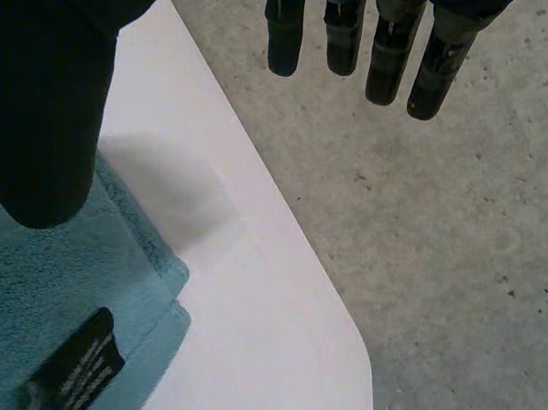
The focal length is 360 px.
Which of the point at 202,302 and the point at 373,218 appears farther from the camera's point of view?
the point at 373,218

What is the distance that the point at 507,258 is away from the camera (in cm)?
47.1

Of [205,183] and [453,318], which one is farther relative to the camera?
[453,318]

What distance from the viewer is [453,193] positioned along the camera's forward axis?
18.39 inches

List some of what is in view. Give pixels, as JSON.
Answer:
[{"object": "black label", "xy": [74, 361]}]

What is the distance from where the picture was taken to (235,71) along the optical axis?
19.39 inches

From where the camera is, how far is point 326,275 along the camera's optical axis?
0.53 meters

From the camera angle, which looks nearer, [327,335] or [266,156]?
[327,335]

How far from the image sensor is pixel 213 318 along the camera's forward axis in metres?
0.23

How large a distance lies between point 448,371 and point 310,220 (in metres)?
0.30

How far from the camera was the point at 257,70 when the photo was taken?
1.593 feet

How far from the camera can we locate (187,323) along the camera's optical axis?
20.6cm

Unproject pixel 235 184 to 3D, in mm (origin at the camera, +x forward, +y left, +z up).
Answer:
(380, 40, 22)

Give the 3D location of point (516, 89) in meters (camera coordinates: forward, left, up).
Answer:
(0.424, -0.287, 0.137)

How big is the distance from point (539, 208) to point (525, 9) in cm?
23.5

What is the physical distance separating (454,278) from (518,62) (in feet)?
0.92

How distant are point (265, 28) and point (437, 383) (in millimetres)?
561

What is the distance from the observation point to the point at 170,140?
0.30m
